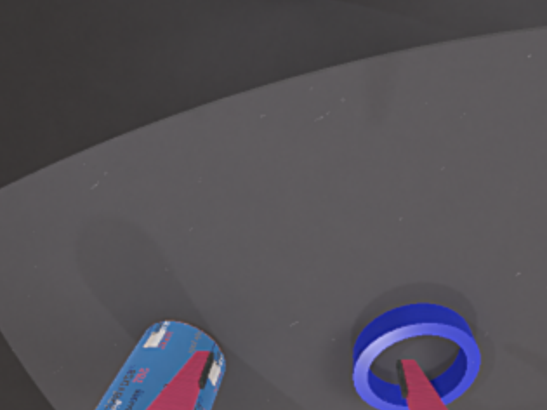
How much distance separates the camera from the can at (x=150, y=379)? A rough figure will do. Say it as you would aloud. twenty-three centimetres
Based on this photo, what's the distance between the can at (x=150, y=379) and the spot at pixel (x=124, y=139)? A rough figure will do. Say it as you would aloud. sixteen centimetres
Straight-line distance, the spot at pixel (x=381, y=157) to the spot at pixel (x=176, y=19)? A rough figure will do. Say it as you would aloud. seventy-nine centimetres
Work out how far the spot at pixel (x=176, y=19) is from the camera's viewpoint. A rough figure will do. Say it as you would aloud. eighty-three centimetres
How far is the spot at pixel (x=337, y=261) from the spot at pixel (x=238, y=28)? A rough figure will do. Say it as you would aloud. seventy-two centimetres
